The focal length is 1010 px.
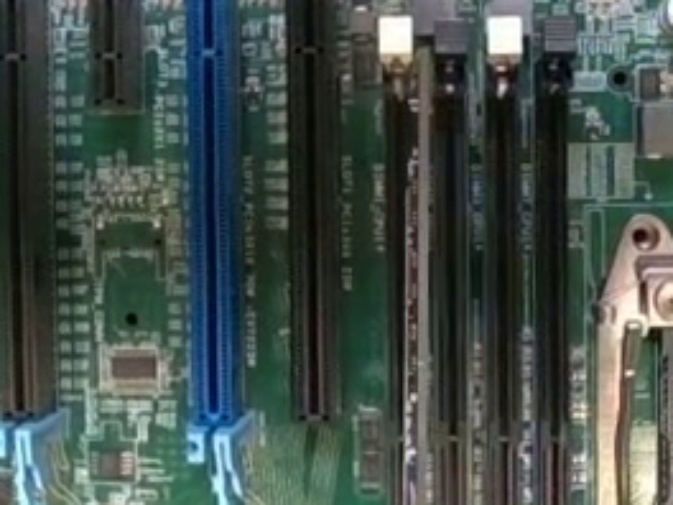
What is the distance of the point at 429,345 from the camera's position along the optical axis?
20.9 centimetres

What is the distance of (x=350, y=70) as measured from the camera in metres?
0.208

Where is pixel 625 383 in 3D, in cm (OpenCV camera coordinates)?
(5.9, 2.7, 20.7)

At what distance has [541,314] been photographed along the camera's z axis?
20.7cm

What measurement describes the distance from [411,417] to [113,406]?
64mm

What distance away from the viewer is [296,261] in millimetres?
206

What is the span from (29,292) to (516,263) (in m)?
0.100

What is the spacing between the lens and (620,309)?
0.675ft

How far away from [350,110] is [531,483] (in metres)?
0.086

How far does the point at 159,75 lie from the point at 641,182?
0.103m

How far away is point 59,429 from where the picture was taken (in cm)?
21.8

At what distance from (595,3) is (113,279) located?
11.7cm

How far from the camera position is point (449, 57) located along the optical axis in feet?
0.620

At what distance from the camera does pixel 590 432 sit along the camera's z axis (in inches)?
8.26

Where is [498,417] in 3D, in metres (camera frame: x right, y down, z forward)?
(0.033, 0.034, 0.210)

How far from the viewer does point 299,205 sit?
0.206 meters

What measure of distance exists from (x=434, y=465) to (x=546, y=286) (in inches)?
1.72

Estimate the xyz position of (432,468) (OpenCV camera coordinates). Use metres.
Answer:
(0.020, 0.044, 0.211)
